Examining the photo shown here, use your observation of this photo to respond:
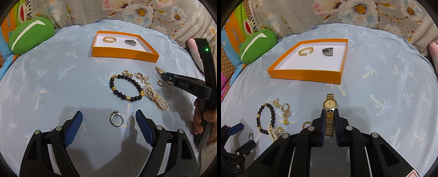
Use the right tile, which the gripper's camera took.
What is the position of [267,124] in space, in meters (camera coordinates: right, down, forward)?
(-0.120, 0.062, 0.119)

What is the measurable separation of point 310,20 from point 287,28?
0.184 metres

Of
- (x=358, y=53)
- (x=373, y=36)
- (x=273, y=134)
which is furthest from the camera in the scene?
(x=373, y=36)

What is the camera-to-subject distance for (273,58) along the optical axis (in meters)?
0.309

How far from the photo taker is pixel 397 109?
115 mm

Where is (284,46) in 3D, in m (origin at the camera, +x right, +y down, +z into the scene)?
(-0.242, -0.239, 0.356)

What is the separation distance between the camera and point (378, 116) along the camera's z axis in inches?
4.51

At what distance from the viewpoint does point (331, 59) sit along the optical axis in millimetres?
228

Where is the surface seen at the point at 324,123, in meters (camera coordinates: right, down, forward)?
(-0.007, 0.035, 0.089)

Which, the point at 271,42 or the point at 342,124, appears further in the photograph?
the point at 271,42

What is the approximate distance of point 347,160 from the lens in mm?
81

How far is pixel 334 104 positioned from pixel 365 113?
53 millimetres

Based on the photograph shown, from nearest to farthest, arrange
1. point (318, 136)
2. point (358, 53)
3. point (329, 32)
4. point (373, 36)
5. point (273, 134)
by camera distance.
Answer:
point (318, 136)
point (273, 134)
point (358, 53)
point (373, 36)
point (329, 32)

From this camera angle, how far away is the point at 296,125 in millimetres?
119

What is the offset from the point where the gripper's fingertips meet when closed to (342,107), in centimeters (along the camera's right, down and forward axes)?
(1.8, -1.1, 0.4)

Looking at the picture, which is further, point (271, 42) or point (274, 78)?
point (271, 42)

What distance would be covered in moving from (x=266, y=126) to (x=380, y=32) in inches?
23.07

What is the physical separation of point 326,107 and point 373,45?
0.302m

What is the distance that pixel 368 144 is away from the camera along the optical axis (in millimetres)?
63

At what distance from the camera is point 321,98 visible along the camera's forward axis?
0.490ft

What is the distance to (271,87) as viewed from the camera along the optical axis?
7.23 inches

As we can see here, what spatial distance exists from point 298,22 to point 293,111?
1.806ft

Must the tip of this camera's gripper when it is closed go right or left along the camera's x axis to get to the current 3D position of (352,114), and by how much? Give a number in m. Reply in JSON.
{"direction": "right", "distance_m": 0.033}

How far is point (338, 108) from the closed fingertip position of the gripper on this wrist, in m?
0.016

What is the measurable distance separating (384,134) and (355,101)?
0.075 m

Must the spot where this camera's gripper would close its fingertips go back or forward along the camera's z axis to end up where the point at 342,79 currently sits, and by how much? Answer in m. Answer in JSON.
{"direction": "forward", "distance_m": 0.045}

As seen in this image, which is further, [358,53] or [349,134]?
[358,53]
